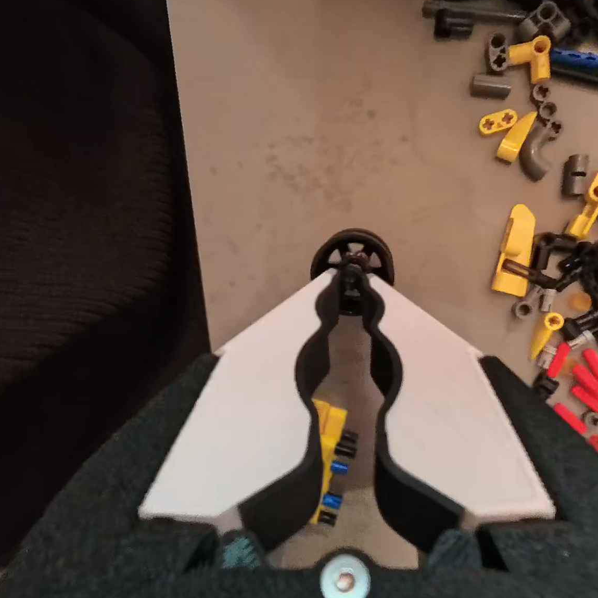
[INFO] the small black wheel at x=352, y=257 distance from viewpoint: 14.6 cm
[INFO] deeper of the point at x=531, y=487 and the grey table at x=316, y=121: the grey table at x=316, y=121
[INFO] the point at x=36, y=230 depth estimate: 22.4 cm
